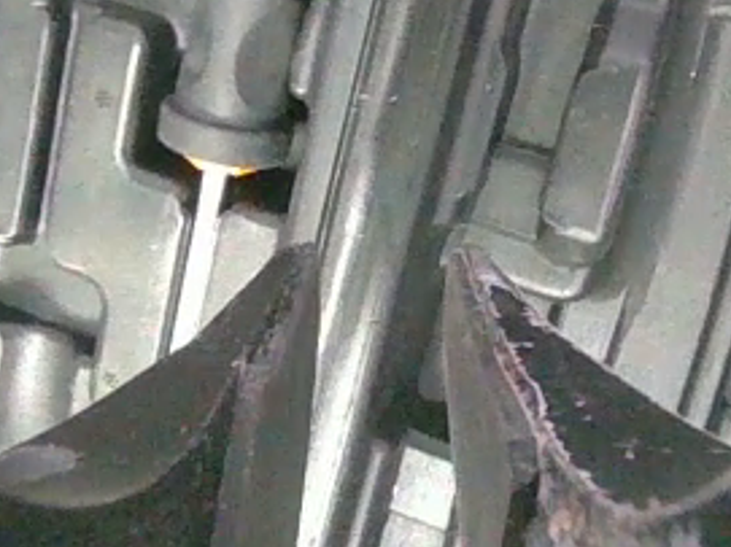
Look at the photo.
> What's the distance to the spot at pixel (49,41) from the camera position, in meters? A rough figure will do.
0.20 meters
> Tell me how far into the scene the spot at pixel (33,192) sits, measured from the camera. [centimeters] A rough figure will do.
21 centimeters
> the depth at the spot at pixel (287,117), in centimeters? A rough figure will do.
19 centimeters
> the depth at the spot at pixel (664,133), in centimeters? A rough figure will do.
18 centimeters
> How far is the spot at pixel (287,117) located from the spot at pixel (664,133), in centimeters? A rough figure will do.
7 centimeters
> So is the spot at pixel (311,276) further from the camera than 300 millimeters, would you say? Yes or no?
No
